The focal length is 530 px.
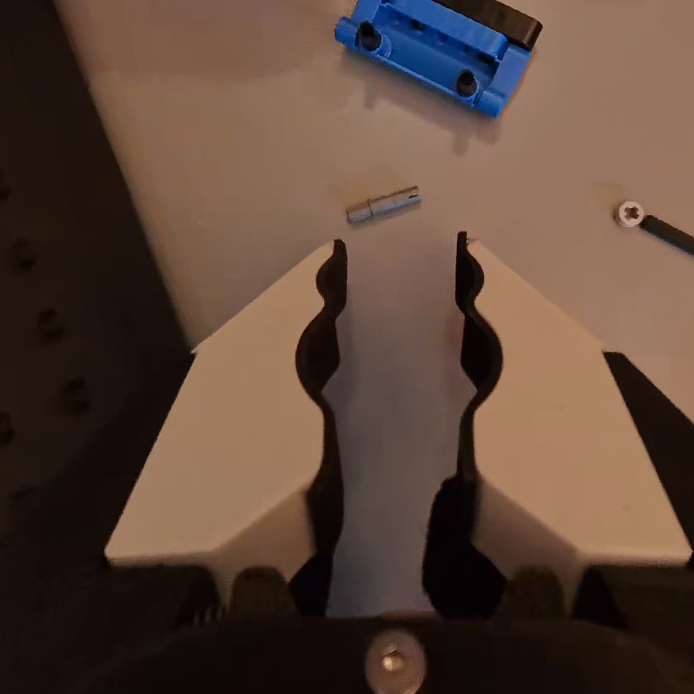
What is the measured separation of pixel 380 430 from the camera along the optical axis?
0.552ft

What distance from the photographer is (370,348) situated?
0.168m

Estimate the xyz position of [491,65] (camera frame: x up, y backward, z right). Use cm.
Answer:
(9.0, -15.6, 4.7)

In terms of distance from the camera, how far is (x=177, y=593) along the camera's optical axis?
6.4 centimetres

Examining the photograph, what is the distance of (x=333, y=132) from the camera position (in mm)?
167

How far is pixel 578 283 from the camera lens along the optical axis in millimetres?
157

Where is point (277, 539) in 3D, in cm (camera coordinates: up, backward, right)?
(-2.4, -7.1, -0.8)

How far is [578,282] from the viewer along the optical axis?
0.516 feet

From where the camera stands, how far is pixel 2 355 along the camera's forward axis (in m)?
0.163

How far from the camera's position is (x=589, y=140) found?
0.155m

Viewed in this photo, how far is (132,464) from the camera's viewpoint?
7.8cm
